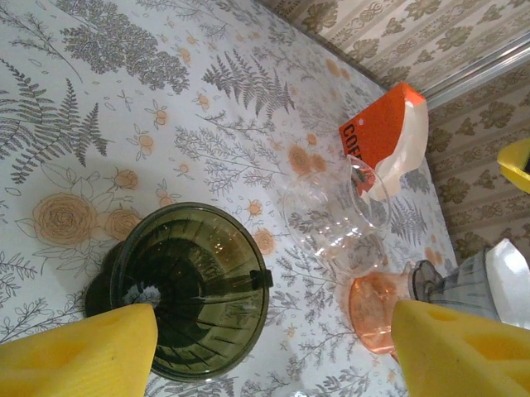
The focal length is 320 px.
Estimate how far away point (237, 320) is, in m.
0.22
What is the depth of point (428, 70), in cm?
77.3
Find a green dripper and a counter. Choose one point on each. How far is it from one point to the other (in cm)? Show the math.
Green dripper: pixel (186, 289), depth: about 25.6 cm
Counter: pixel (83, 83), depth: about 27.4 cm
Offset in the image plane: about 19.6 cm
Depth offset = 27.4 - 25.6 = 1.8 cm
Straight-line distance = sqrt(offset in the image plane^2 + depth offset^2) = sqrt(19.6^2 + 1.8^2) = 19.7 cm
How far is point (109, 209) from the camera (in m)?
0.26
